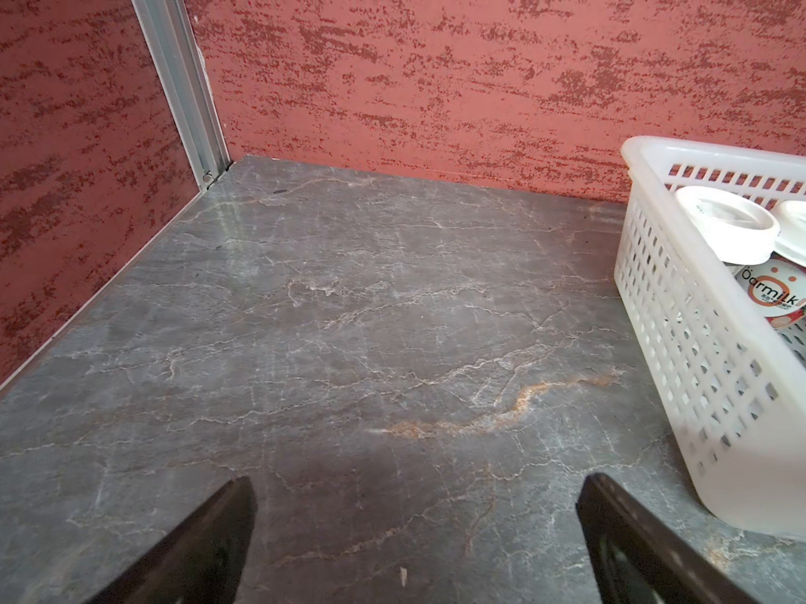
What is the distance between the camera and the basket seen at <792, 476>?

5.0 inches, roughly.

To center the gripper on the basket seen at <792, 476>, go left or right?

For the basket seen at <792, 476>, it's right.

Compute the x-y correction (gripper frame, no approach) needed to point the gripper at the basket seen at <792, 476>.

You'd move 5.5 inches right and 1.0 inches down.

